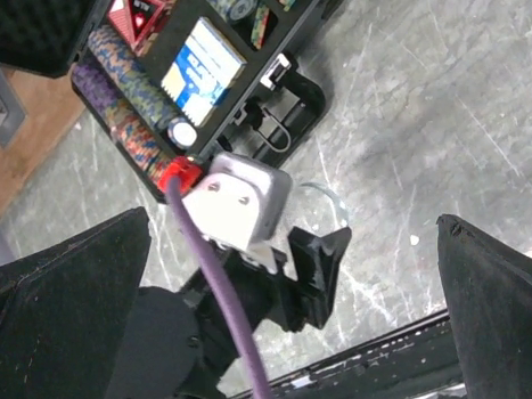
[request] In which lateral direction, left or right, does the blue card deck at pixel (201, 71) sit relative to the gripper?
A: left
B: right
[reply] A: left
[request] Where is the red triangle at pixel (134, 14) left-right relative to the gripper fingers, and how far?
A: 17.5 cm to the left
B: 17.5 cm to the right
[reply] A: 17.5 cm to the left
[request] How far ahead of your fingertips is the blue card deck at pixel (201, 71), counting only the way the gripper faces?
A: 17.7 cm
B: 30.1 cm
C: 51.1 cm
D: 86.8 cm
[reply] B: 30.1 cm
